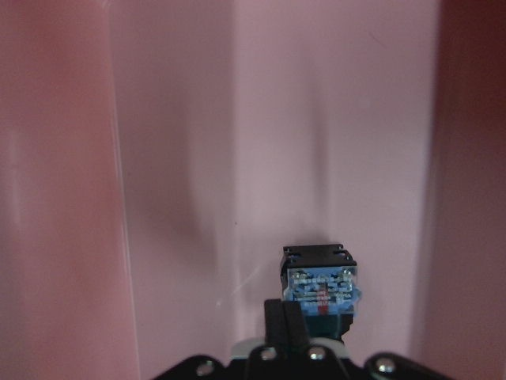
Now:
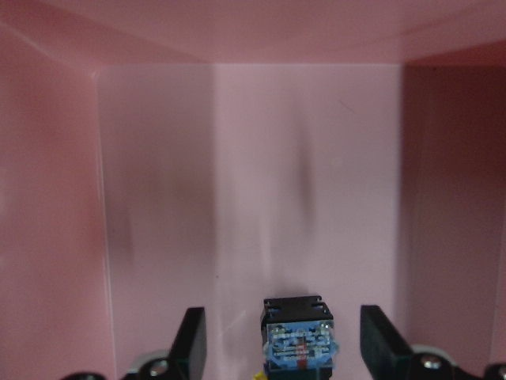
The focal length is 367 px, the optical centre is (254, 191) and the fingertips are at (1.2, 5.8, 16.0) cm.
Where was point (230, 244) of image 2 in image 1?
[249, 190]
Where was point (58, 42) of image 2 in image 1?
out of view
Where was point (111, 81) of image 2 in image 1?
[123, 10]
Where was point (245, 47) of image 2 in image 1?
out of view
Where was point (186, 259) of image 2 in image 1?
[204, 206]
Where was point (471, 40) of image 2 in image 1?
out of view
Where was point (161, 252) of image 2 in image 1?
[179, 198]
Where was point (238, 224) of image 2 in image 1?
[258, 170]
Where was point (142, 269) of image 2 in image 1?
[159, 214]
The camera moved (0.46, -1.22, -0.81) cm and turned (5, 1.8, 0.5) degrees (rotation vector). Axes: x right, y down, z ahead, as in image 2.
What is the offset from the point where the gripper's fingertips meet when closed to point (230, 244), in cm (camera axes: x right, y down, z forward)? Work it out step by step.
Same point in image 1: (249, 190)
Lens distortion: small
Without the rotation = (249, 190) rotated by (-5, -1.8, -0.5) degrees = (238, 222)
Parallax in y = 222 - 244 = -22 px
Pixels from centre = 222 - 191 = 31 px
Depth = (focal length · move down - pixels from centre · move ahead) / parallax = (367 · (-1.22) - 31 · (-0.81)) / (-22) = (-447.74 - (-25.11)) / (-22) = -422.63 / (-22) = 19.2 cm
Right of the camera = (x - centre x) · depth / focal length = (230 - 254) · 19.2 / 367 = -1.3 cm
Down from the camera = (y - centre y) · depth / focal length = (244 - 191) · 19.2 / 367 = 2.8 cm
Offset = (right, down, depth) - fingertips = (-1.3, 2.8, 19.2) - (1.2, 5.8, 16.0) = (-2.5, -3.0, 3.2) cm
Would the fingertips close on that exact spot? no
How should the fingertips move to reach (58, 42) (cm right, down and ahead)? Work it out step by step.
Same point in image 1: out of view, so can't triangulate
Estimated depth ≈ 14.3 cm
Right of the camera = (x - centre x) · depth / focal length = (58 - 254) · 14.3 / 367 = -7.6 cm
Down from the camera = (y - centre y) · depth / focal length = (42 - 191) · 14.3 / 367 = -5.8 cm
Offset = (right, down, depth) - fingertips = (-7.6, -5.8, 14.3) - (1.2, 5.8, 16.0) = (-8.8, -11.6, -1.7) cm
Would the fingertips close on that exact spot? no
